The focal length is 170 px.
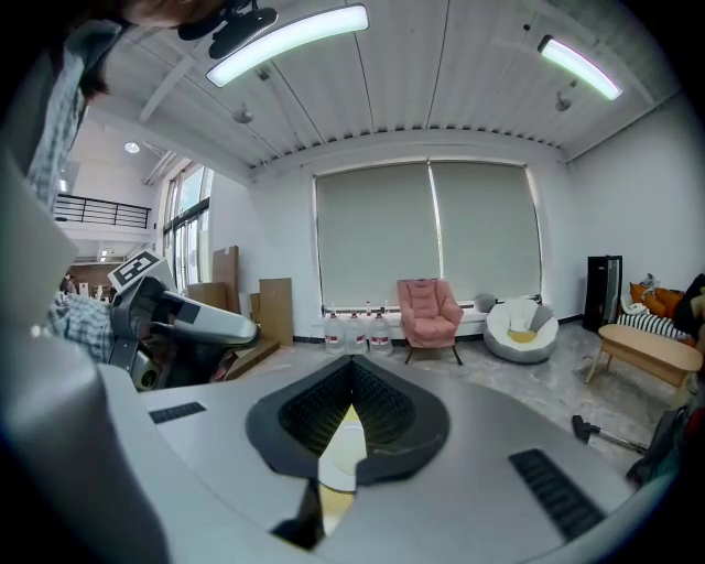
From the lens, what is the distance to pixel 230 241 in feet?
8.18

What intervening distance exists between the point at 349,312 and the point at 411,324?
922mm

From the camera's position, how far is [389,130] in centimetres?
174.3

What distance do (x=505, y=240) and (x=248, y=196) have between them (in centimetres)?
394.4

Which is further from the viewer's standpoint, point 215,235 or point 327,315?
point 215,235

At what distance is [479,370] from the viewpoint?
1.19 meters

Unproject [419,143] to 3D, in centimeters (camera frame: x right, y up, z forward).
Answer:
(86.4, 171.7, 174.7)

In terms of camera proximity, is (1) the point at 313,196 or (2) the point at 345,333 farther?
(1) the point at 313,196

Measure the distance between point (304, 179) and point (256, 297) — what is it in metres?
1.93

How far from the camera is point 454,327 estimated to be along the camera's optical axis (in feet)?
4.42

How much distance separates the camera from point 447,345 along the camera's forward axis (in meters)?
1.39

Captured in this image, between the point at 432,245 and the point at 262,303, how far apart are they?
2.52 metres

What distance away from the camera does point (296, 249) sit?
7.323 feet

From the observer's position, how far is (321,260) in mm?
2325

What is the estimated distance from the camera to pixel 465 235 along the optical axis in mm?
1885

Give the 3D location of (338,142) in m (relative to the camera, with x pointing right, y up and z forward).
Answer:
(-0.188, 1.811, 1.909)

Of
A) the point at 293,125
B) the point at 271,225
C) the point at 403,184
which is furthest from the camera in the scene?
the point at 271,225

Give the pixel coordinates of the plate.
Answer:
[343,455]
